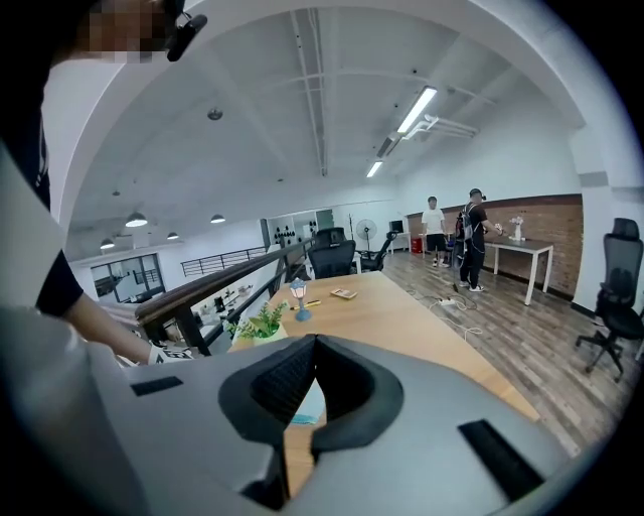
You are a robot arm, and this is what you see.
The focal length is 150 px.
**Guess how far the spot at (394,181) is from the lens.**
4.79 m

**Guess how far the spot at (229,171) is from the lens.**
3.52 m

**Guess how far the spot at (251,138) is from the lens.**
2.53 m

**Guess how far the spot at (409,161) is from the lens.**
3.77 m

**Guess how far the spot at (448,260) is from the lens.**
3.02 m

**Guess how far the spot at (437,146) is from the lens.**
2.57 m

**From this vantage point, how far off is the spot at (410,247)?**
4.85 m

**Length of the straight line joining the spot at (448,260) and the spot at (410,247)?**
1.88 m

